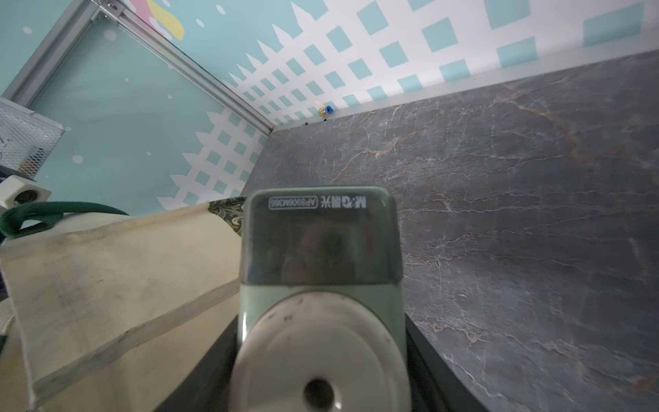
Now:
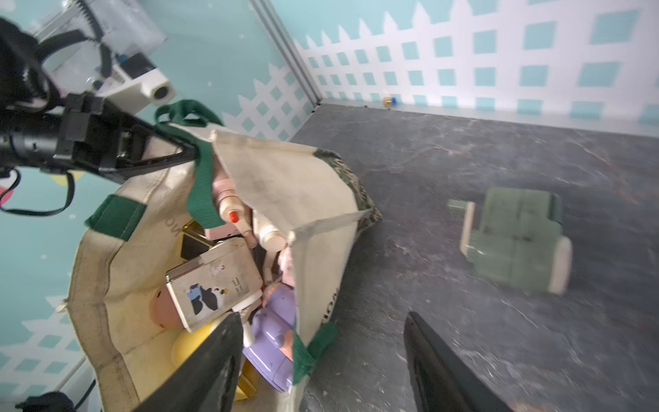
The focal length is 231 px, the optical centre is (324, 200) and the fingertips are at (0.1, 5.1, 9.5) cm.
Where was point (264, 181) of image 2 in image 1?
[83, 287]
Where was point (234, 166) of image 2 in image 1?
[32, 284]
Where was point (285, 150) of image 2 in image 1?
[146, 226]
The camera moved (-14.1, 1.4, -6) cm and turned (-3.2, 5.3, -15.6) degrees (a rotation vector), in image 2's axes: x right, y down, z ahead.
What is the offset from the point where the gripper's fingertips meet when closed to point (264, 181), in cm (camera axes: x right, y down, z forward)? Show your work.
In image 1: (83, 287)
Lens distortion: small
With the camera's turn undone = (83, 287) rotated by (3.2, -5.3, 15.6) degrees = (22, 204)
Disparity in x = 22 − 264 = -242 px
Pixels from centre = 22 − 324 = -302 px
Depth = (focal length × move right − pixels from centre × move ahead) ÷ disparity = (231 × (-14.1) − (-302) × (-6)) ÷ (-242) = (-3257.1 − 1812) ÷ (-242) = -5069.1 ÷ (-242) = 20.9 cm
Right of the camera = (x − centre x) × depth ÷ focal length = (264 − 324) × 20.9 ÷ 231 = -5.4 cm
Down from the camera = (y − centre y) × depth ÷ focal length = (181 − 200) × 20.9 ÷ 231 = -1.7 cm
From the fingertips = (right, down, depth) − fingertips = (-5.4, -1.7, 20.9) − (0.1, 5.1, 9.5) = (-5.5, -6.8, 11.4) cm
Between the fingers? no
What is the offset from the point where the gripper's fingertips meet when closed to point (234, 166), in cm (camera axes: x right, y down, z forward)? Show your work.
In image 1: (32, 284)
Lens distortion: small
With the camera's turn undone = (32, 284) rotated by (3.2, -5.3, 15.6) degrees = (-40, 186)
Disparity in x = -40 − 234 = -274 px
Pixels from centre = -40 − 324 = -364 px
Depth = (focal length × move right − pixels from centre × move ahead) ÷ disparity = (231 × (-14.1) − (-364) × (-6)) ÷ (-274) = (-3257.1 − 2184) ÷ (-274) = -5441.1 ÷ (-274) = 19.9 cm
Right of the camera = (x − centre x) × depth ÷ focal length = (234 − 324) × 19.9 ÷ 231 = -7.8 cm
Down from the camera = (y − centre y) × depth ÷ focal length = (166 − 200) × 19.9 ÷ 231 = -2.9 cm
From the fingertips = (right, down, depth) − fingertips = (-7.8, -2.9, 19.9) − (0.1, 5.1, 9.5) = (-7.9, -8.0, 10.4) cm
Between the fingers? no
